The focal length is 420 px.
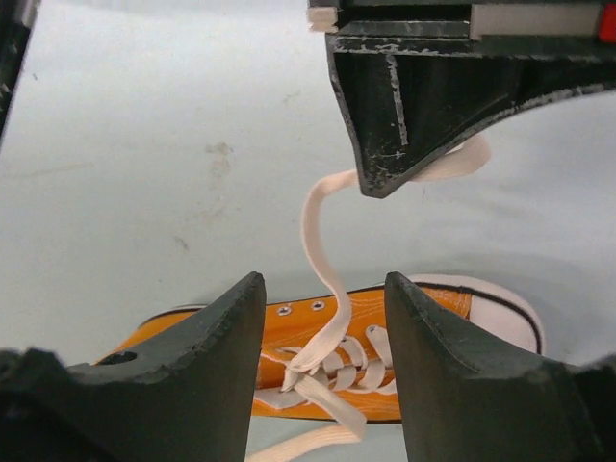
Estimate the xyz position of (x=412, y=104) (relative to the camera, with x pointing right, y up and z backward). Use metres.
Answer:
(0.039, 0.047, -0.153)

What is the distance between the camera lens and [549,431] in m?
0.044

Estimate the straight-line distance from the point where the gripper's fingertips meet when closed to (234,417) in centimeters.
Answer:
6.0

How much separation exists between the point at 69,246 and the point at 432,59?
0.276 m

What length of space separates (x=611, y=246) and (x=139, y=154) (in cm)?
33.3

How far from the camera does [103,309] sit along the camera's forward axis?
0.294 meters

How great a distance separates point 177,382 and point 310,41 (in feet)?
0.941

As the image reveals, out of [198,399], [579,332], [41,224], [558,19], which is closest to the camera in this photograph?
[198,399]

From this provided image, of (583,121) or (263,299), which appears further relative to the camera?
(583,121)

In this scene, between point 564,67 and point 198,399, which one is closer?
point 198,399

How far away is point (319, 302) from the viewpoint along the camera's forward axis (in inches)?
9.62

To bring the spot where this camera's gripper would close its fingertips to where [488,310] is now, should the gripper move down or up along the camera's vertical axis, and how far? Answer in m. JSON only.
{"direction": "down", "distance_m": 0.027}

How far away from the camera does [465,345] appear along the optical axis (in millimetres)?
81

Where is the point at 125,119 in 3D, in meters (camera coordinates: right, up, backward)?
(-0.133, 0.081, -0.308)

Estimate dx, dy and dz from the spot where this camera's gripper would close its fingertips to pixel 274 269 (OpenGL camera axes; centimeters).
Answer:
(-2.8, -0.8, -13.6)

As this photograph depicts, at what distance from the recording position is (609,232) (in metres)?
0.267

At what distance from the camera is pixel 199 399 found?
76mm

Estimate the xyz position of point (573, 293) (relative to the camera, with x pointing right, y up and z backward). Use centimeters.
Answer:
(17.6, -4.1, -26.5)

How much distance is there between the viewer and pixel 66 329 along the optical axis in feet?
0.966

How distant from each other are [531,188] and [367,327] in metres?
0.152

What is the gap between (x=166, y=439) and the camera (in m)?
0.061

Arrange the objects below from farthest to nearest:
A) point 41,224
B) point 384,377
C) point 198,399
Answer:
point 41,224, point 384,377, point 198,399

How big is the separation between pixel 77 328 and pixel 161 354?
0.256 metres

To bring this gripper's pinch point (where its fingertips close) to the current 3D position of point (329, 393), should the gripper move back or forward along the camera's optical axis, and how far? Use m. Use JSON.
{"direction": "forward", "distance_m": 0.051}

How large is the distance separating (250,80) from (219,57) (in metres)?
0.030

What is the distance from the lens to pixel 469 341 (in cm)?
8.2

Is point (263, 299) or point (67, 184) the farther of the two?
point (67, 184)
